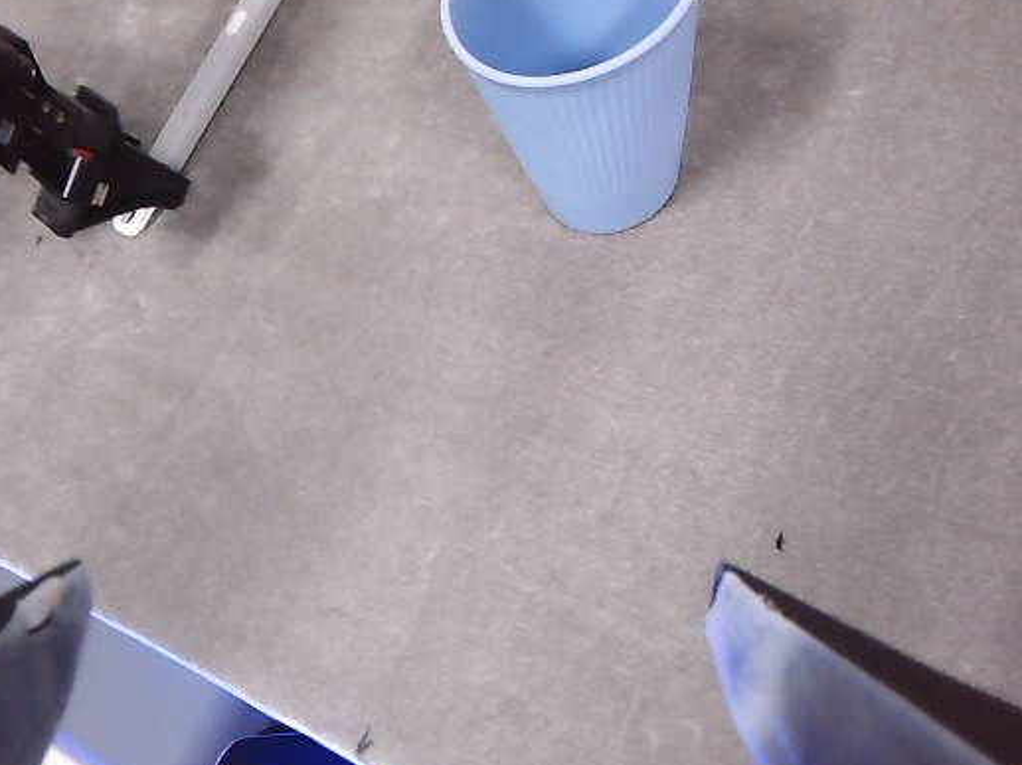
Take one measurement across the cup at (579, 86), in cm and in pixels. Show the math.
True size ≈ 7.2 cm
Edges: (479, 86), (688, 86)
Size in the image = 688 - 479 = 209 px
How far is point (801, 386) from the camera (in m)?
0.318
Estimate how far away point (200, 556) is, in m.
0.374
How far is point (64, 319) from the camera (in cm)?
45.1
